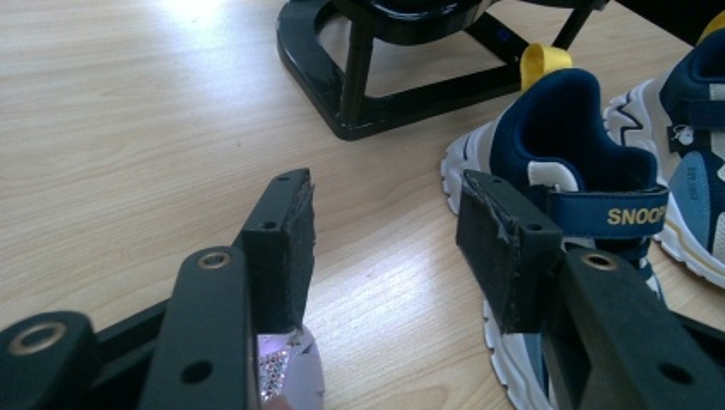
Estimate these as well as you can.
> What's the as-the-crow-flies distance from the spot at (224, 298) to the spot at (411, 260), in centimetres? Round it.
18
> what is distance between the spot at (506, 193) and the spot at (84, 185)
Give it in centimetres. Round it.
26
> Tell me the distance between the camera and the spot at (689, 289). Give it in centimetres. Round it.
26
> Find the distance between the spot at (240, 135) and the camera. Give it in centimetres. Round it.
28
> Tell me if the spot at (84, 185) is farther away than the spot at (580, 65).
No.
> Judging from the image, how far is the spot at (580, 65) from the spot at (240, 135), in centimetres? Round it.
39
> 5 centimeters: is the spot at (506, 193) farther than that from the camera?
Yes.
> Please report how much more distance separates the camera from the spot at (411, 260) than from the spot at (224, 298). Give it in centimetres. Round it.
17
